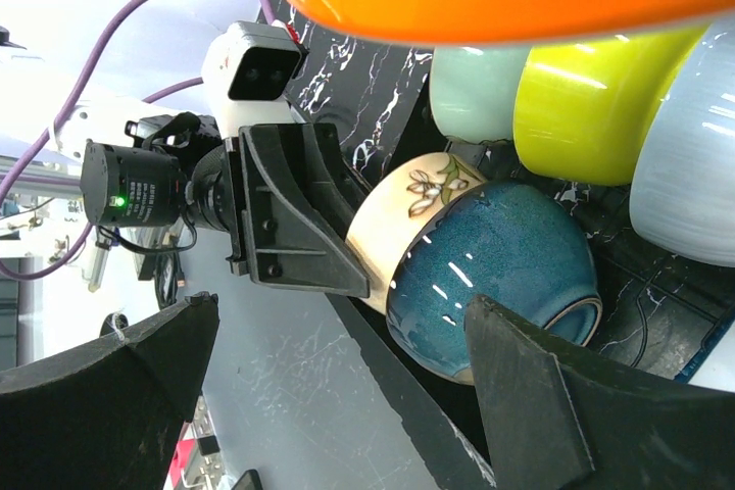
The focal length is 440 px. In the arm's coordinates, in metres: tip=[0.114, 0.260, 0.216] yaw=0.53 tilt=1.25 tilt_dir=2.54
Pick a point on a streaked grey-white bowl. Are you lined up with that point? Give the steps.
Streaked grey-white bowl: pixel (713, 178)
Going straight down, the gripper lands at: (597, 308)
Offset right in the image ≈ 0.087 m
Offset up in the image ≈ 0.038 m
Image right, in the arm's axes = (cos(yaw), sin(yaw)) = (cos(0.53), sin(0.53)) = (0.863, 0.506)
Image up, in the arm's axes = (-sin(yaw), cos(yaw)) = (-0.506, 0.863)
Move = offset right * image right + offset up * image up = 0.087 * (0.863, 0.506) + 0.038 * (-0.506, 0.863) = (0.056, 0.077) m
Target = tip + move = (0.114, 0.260) + (0.056, 0.077) = (0.170, 0.337) m
Length of the move = sqrt(0.056^2 + 0.077^2) = 0.095 m
Lined up (within 0.02 m)? 0.095 >= 0.02, so no
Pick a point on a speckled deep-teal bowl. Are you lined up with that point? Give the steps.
Speckled deep-teal bowl: pixel (499, 247)
Going straight down, the gripper lands at: (597, 308)
Offset right in the image ≈ 0.004 m
Offset up in the image ≈ 0.027 m
Image right, in the arm's axes = (cos(yaw), sin(yaw)) = (cos(0.53), sin(0.53)) = (0.863, 0.506)
Image up, in the arm's axes = (-sin(yaw), cos(yaw)) = (-0.506, 0.863)
Move = offset right * image right + offset up * image up = 0.004 * (0.863, 0.506) + 0.027 * (-0.506, 0.863) = (-0.010, 0.025) m
Target = tip + move = (0.114, 0.260) + (-0.010, 0.025) = (0.104, 0.285) m
Length of the move = sqrt((-0.010)^2 + 0.025^2) = 0.027 m
Lined up (within 0.02 m)? 0.027 >= 0.02, so no
